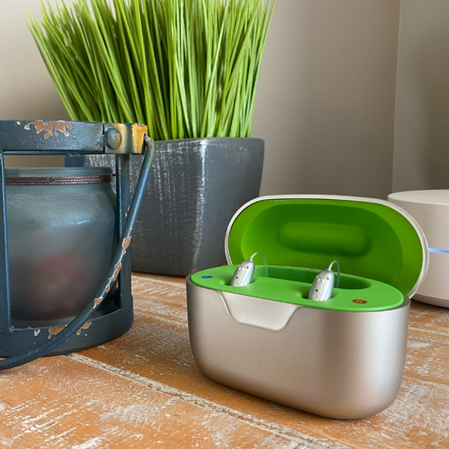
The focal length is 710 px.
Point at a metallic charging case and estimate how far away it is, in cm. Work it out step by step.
Pixel: (312, 332)
Edge pixels: (240, 388), (397, 206)
Apparent span = √((397 - 240)² + (388 - 206)²) = 240 px
Actual span ≈ 9.9 cm
Distance = focal length · actual span / apparent span = 710 · 9.9 / 240 = 29.3 cm
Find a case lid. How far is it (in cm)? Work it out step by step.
Pixel: (332, 236)
Edge pixels: (230, 223), (426, 250)
Apparent span = √((426 - 230)² + (250 - 223)²) = 198 px
Actual span ≈ 10.0 cm
Distance = focal length · actual span / apparent span = 710 · 10.0 / 198 = 35.9 cm
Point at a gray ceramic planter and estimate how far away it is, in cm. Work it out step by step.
Pixel: (191, 200)
Edge pixels: (138, 271), (239, 138)
Apparent span = √((239 - 138)² + (271 - 138)²) = 167 px
Actual span ≈ 11.2 cm
Distance = focal length · actual span / apparent span = 710 · 11.2 / 167 = 47.6 cm
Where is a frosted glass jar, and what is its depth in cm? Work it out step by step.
Pixel: (57, 239)
Edge pixels: (44, 325), (69, 168)
Apparent span = √((69 - 44)² + (325 - 168)²) = 159 px
Actual span ≈ 7.6 cm
Distance = focal length · actual span / apparent span = 710 · 7.6 / 159 = 33.9 cm
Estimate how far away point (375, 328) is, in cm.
27.0
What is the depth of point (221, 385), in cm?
31.2
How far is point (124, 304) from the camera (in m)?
0.370
